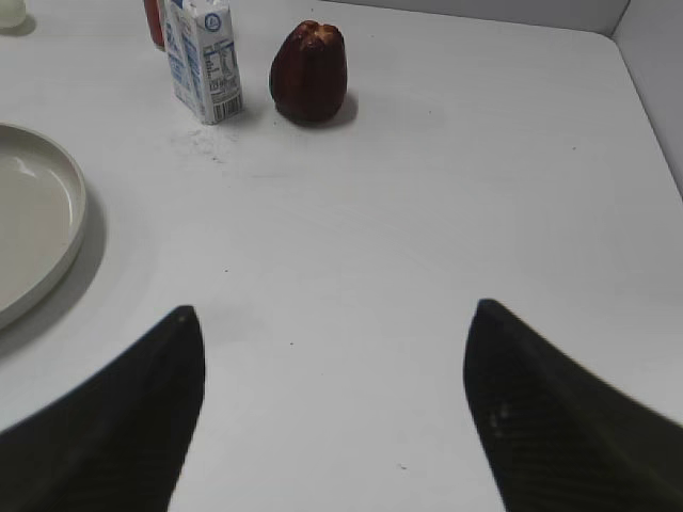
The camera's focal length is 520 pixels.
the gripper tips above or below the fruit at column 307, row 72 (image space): Below.
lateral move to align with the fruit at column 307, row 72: 20 mm left.
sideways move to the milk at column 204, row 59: 108 mm left.
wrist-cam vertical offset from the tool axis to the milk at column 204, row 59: 25 mm up.
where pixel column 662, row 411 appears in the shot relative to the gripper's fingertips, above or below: Below.
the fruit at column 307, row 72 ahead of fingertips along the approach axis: 380 mm.
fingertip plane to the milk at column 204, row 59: 375 mm.
